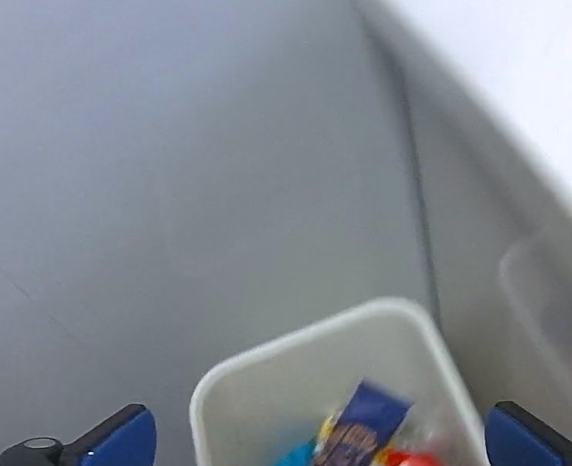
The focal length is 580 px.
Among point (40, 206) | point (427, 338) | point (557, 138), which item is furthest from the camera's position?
point (427, 338)

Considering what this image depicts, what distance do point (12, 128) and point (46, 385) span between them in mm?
277

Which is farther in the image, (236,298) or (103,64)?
(236,298)

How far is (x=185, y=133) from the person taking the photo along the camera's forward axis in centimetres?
36.9

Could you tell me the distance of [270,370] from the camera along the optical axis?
48.0 cm

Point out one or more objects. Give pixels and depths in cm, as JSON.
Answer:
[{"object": "bin", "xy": [244, 395], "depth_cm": 48.5}]

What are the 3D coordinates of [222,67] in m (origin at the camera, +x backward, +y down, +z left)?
(-0.344, -0.101, 0.039)

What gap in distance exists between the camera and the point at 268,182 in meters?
0.410

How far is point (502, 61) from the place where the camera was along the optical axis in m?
0.209

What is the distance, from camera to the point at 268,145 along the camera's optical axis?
1.280 ft

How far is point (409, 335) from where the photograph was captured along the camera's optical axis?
18.30 inches

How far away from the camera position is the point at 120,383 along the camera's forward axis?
527mm

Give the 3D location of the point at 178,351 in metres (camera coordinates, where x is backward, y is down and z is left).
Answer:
(-0.512, 0.105, 0.098)

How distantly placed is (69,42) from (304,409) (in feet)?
1.196

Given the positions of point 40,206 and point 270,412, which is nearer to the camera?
point 40,206

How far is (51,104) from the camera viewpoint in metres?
0.330

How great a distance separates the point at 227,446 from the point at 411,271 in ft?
0.727

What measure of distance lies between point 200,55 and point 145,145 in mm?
71
